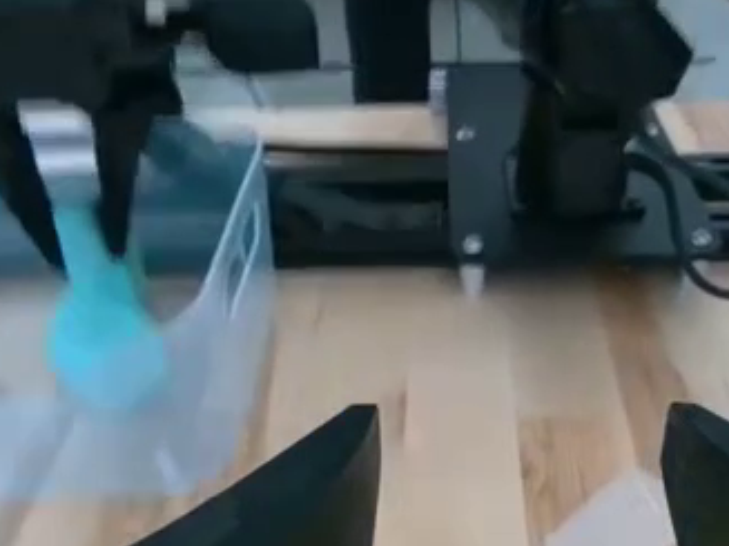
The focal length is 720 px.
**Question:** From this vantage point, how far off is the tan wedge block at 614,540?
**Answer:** ~207 mm.

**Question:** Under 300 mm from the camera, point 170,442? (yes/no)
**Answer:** Yes.

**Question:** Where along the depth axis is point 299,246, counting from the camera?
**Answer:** ~342 mm.

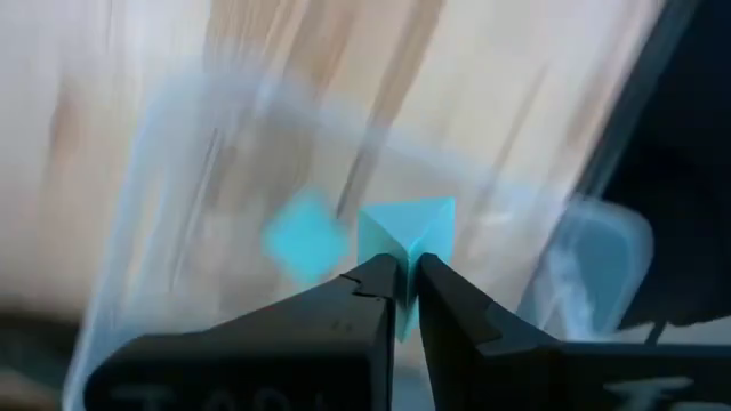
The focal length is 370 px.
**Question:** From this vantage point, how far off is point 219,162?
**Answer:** ~191 mm.

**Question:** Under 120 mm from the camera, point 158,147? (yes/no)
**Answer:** No.

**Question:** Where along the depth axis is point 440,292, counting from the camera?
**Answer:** ~79 mm.

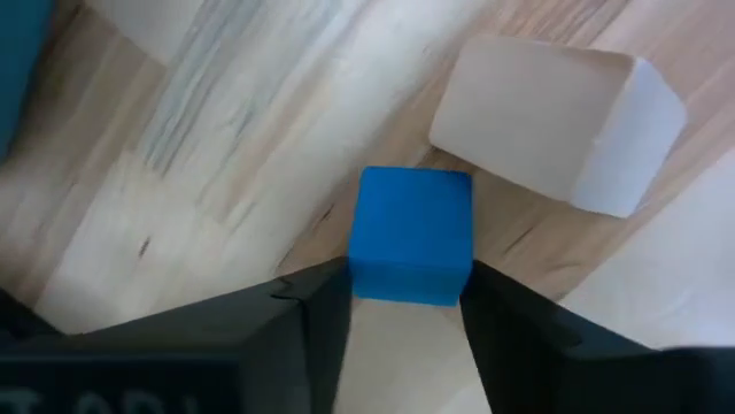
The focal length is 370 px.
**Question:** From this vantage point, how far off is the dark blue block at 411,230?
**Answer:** ~99 mm.

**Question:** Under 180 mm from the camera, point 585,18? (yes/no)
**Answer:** Yes.

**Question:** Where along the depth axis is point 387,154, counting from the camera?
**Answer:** ~112 mm.

